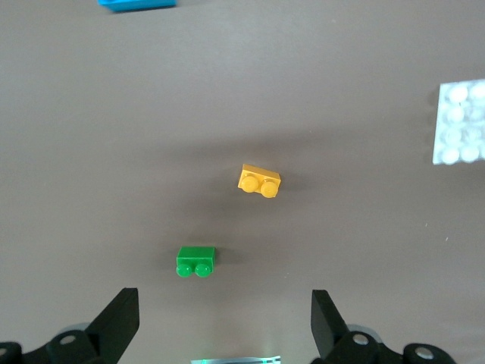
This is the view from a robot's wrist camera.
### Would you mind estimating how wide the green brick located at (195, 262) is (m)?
Roughly 0.065 meters.

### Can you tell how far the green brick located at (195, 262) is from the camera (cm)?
50.3 centimeters, roughly.

